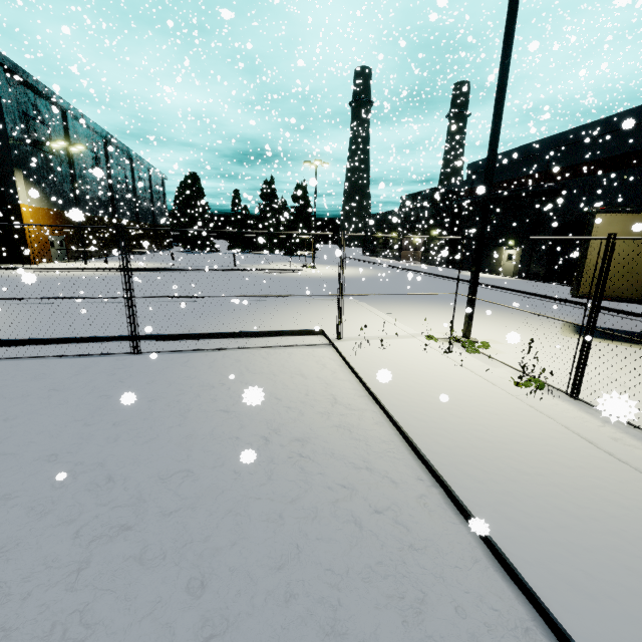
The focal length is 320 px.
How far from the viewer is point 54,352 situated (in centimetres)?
793

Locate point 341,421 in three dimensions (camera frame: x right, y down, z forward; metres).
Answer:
(0.33, 1.63, 5.20)

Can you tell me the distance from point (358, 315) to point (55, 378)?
349 inches

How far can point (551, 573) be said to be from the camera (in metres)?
2.73

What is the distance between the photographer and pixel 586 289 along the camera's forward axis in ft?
34.1

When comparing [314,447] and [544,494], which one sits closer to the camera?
[544,494]

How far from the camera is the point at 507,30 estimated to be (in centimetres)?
785

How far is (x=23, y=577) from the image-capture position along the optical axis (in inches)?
108

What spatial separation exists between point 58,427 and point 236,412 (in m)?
2.59

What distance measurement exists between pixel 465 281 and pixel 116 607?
86.6 ft

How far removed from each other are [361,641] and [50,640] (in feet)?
7.38

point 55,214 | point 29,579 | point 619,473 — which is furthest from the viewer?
point 55,214

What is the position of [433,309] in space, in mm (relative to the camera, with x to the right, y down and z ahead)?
(5216, -533, 14836)

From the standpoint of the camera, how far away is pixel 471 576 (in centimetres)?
284

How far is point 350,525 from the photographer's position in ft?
10.9

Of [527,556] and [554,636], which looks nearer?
[554,636]

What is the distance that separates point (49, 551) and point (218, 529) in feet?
4.91

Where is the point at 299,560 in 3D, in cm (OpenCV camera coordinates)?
(-20, 219, 293)

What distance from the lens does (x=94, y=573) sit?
278 cm

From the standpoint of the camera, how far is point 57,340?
8.61 metres

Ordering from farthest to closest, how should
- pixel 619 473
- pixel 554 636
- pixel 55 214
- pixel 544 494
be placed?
pixel 55 214, pixel 619 473, pixel 544 494, pixel 554 636

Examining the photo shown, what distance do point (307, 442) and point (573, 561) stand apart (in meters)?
3.04
